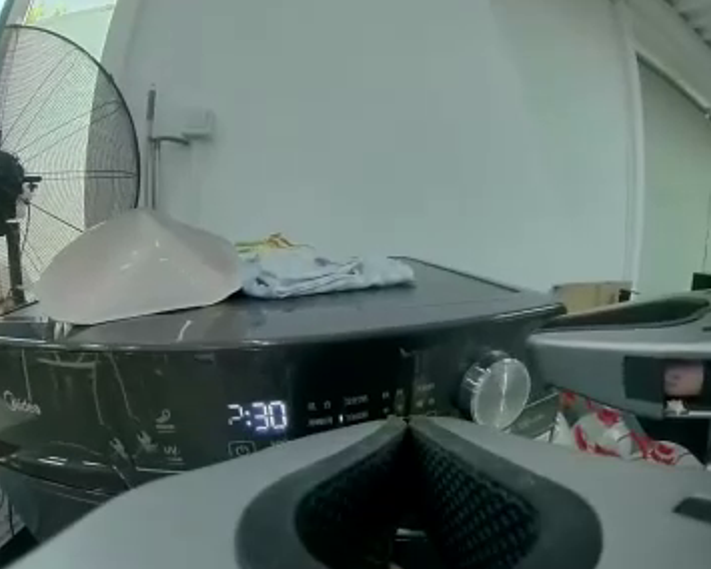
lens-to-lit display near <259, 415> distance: 19.0 centimetres
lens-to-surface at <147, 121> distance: 72.5 centimetres
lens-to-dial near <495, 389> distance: 21.2 centimetres
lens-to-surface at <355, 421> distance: 20.4 centimetres
